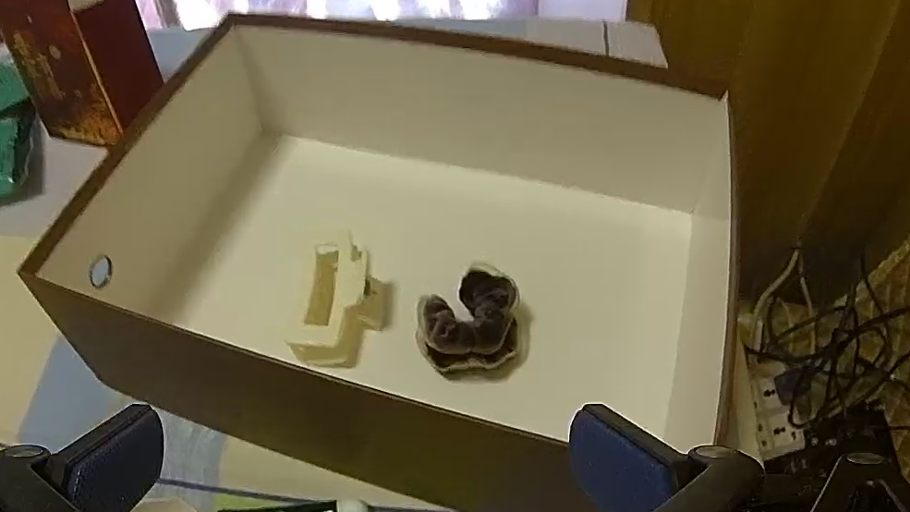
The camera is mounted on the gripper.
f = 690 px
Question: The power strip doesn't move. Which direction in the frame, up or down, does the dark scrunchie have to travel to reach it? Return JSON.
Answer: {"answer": "down"}

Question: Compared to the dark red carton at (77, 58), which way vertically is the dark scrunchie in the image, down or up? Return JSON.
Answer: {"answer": "down"}

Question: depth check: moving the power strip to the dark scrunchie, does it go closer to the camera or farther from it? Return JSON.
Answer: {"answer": "closer"}

